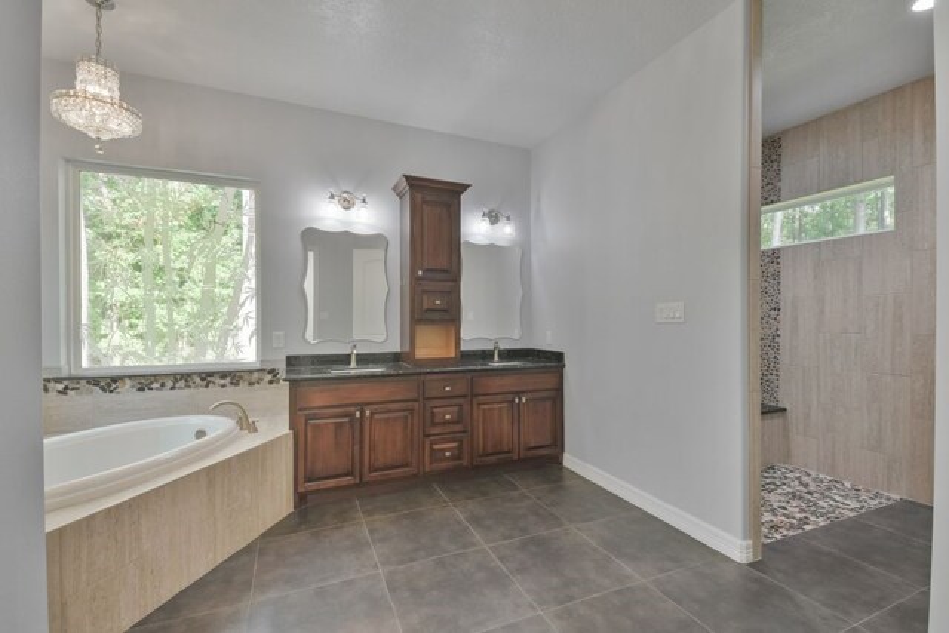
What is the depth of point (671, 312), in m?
2.53
